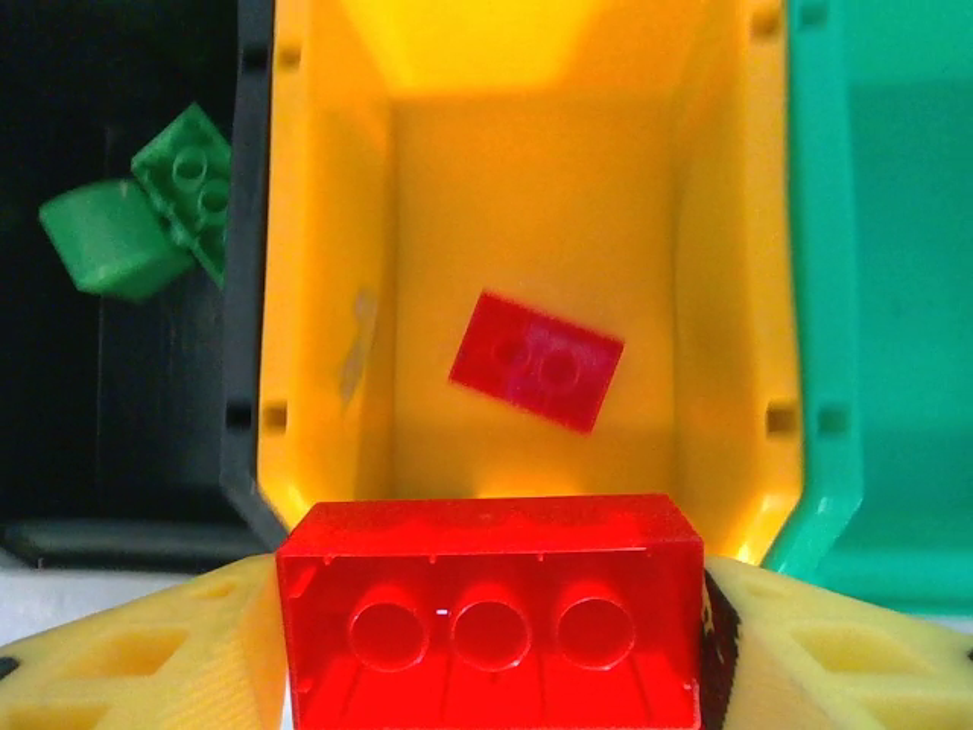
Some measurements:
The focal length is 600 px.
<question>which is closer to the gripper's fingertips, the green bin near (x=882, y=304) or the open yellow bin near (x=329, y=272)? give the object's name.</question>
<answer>open yellow bin</answer>
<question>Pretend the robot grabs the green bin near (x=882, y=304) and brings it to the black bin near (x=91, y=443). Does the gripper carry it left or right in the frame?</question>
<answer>left</answer>
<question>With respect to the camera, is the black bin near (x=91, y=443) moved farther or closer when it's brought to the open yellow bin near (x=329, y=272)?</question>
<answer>closer</answer>
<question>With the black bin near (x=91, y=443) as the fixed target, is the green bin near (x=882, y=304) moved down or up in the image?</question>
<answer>down</answer>
